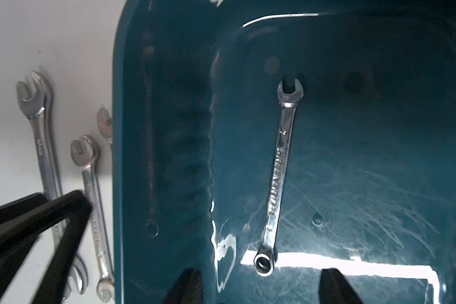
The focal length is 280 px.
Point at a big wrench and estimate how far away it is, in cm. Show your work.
Location: (84, 148)
Edges: (82, 136), (112, 298)
Span in the image = √((112 - 82)² + (298 - 136)²) = 165 px
Actual span ≈ 12.3 cm
Distance from the camera = focal length × actual span / span in the image = 280 × 12.3 / 165 = 20.9 cm
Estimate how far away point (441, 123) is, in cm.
13.7
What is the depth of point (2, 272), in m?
0.120
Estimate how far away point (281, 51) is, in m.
0.158
